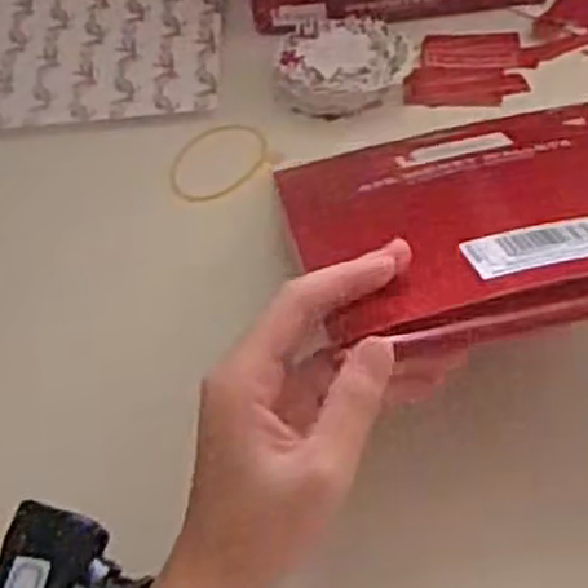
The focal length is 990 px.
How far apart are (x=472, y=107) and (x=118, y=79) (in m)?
0.23

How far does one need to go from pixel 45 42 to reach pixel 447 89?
274 millimetres

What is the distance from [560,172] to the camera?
18.61 inches

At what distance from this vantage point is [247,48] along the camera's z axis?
0.65 metres

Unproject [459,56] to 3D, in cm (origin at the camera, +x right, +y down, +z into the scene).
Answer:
(10.7, -15.4, 62.7)

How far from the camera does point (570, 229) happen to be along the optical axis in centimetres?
39.9

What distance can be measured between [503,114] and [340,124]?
0.10 meters

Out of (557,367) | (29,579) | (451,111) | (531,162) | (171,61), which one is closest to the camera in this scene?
(29,579)

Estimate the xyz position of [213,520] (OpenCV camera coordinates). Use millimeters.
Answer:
(-27, 78, 350)

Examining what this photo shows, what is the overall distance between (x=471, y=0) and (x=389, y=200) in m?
0.25

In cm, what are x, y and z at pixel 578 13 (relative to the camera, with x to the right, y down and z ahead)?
(19.0, -18.8, 64.2)

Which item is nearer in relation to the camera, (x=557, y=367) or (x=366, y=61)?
(x=557, y=367)

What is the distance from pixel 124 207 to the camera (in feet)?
1.88

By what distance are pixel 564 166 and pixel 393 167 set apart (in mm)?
95

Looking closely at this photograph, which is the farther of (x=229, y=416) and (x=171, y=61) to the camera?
(x=171, y=61)

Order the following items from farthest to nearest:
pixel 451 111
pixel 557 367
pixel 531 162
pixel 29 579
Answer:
1. pixel 451 111
2. pixel 531 162
3. pixel 557 367
4. pixel 29 579

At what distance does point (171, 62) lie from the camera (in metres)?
0.65

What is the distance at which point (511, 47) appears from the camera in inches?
24.68

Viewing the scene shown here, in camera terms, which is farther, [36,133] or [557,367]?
[36,133]

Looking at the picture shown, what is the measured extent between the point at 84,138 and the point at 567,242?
1.088 ft

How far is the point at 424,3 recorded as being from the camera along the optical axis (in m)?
0.66

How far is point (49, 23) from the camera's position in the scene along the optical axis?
0.69 m

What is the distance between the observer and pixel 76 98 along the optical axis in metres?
0.63
